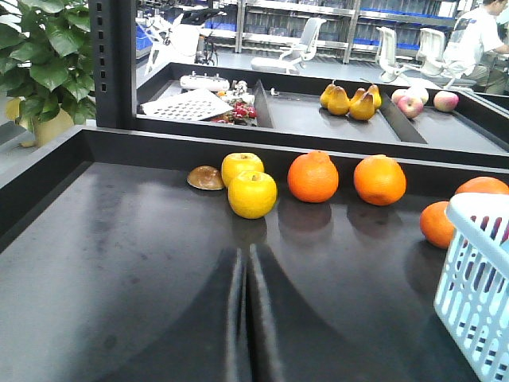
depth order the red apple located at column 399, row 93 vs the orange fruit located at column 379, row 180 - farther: the red apple
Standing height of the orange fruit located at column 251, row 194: 6.3 cm
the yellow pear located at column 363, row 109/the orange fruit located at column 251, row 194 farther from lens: the yellow pear
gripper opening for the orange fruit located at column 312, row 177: 9.4 cm
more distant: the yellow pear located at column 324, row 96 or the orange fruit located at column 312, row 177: the yellow pear
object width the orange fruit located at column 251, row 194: 8.1 cm
